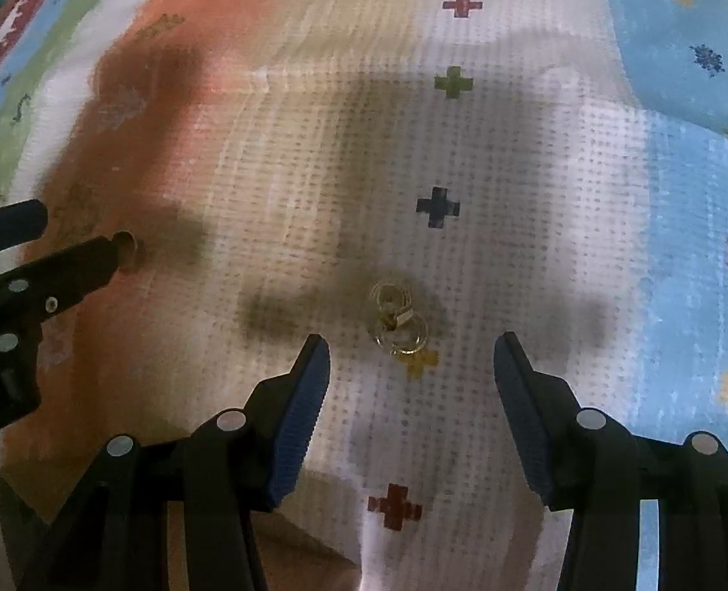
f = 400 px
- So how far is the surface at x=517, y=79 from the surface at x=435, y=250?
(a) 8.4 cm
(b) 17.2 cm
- a
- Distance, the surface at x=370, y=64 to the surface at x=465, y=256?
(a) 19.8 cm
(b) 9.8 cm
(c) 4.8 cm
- b
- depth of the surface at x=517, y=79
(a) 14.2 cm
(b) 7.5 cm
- a
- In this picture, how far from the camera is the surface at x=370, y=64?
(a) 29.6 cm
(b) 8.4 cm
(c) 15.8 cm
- c
